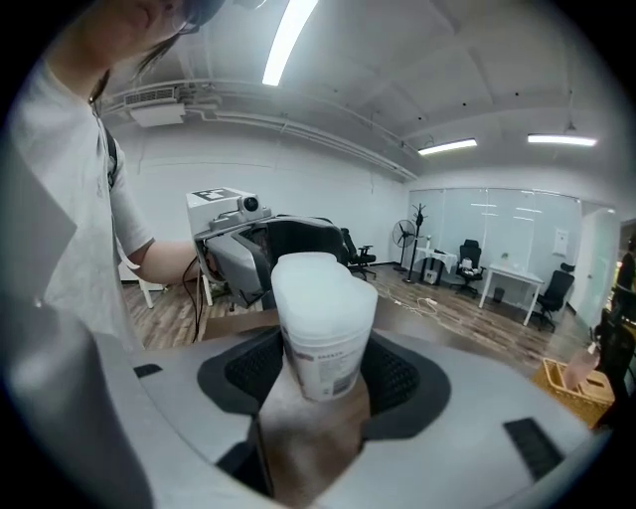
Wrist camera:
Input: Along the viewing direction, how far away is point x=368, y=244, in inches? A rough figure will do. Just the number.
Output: 150
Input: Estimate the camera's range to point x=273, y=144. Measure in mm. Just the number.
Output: 2363
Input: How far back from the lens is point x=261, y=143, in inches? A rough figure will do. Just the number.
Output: 89
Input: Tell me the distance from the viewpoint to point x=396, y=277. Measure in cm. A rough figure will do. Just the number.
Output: 329
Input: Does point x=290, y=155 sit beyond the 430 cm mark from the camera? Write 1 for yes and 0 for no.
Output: 0
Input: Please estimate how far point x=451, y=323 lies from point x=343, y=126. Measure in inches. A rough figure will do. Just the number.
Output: 159
